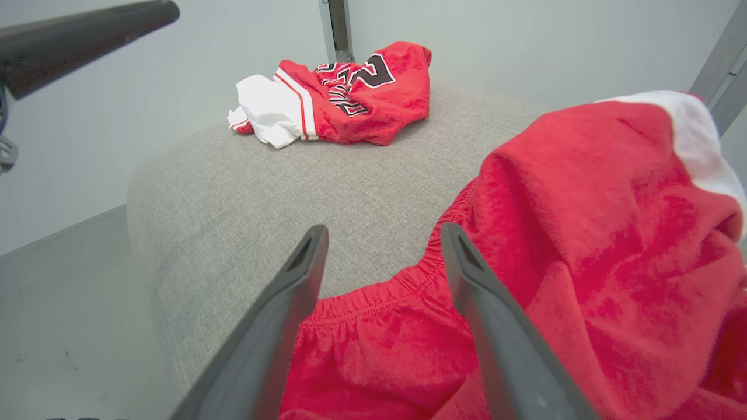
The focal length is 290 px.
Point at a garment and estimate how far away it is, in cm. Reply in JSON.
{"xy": [374, 100], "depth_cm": 30.3}
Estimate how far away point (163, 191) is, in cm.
31.1
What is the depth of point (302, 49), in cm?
79.7
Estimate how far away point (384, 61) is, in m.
0.355
